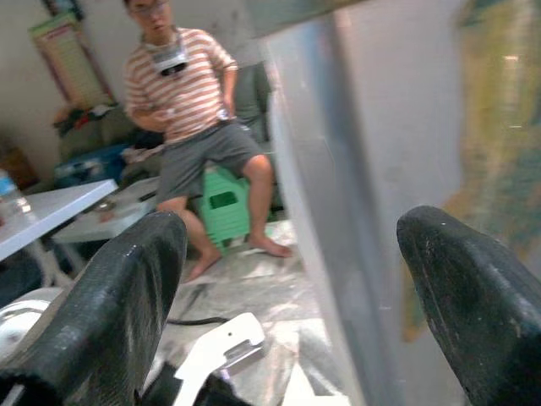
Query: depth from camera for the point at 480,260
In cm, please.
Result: Roughly 6.7 centimetres.
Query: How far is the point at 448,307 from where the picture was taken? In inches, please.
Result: Roughly 3.1 inches.
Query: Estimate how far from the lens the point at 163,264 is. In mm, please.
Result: Roughly 85 millimetres.
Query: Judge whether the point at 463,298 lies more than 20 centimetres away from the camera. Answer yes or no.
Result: No.
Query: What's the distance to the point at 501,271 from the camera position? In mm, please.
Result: Roughly 64 millimetres.
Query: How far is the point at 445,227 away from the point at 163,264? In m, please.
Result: Roughly 0.069 metres.
